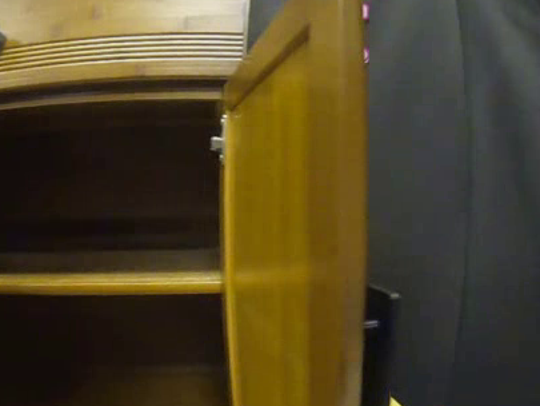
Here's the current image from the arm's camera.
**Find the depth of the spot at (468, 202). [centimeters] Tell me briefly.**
Roughly 106.3 cm from the viewpoint.

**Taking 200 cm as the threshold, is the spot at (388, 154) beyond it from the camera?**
no

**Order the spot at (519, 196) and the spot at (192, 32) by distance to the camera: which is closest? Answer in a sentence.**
The spot at (192, 32) is nearer.

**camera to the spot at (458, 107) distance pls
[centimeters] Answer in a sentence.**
I'd estimate 107.2 cm.

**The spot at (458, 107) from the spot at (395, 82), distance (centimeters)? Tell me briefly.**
roughly 19.4 cm

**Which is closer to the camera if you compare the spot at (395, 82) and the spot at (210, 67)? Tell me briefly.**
Looks like the spot at (210, 67).

